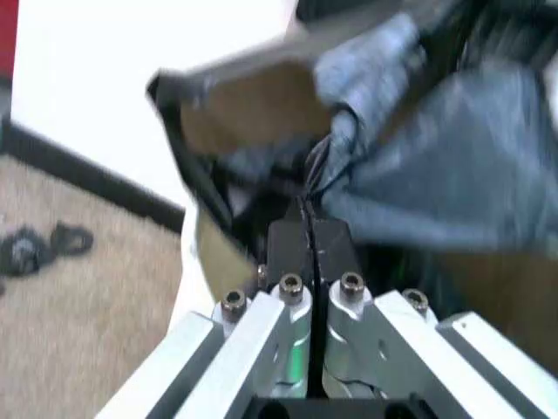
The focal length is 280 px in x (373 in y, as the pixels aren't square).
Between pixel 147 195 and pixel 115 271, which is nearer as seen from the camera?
pixel 115 271

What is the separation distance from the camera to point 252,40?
1.618 ft

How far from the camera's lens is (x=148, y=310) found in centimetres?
46.9

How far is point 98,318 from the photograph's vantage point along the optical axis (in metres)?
0.42

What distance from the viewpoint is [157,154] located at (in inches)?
21.74

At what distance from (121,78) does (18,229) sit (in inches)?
9.54

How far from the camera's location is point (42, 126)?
513 millimetres

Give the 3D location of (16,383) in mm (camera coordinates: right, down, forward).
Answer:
(-304, 149, 327)

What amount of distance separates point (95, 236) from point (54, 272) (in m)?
0.09

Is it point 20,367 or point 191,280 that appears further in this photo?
point 20,367

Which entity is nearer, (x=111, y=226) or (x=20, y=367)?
(x=20, y=367)

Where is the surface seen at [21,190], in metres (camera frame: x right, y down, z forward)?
(-0.447, -0.028, 0.487)

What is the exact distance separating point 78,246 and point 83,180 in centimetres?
12.4

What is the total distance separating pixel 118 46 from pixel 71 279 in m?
0.30

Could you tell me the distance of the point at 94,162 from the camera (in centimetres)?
54.7

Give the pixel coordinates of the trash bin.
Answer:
[220,260]

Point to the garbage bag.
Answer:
(436,165)

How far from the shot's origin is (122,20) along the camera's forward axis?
465 millimetres

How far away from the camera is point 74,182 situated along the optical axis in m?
0.55
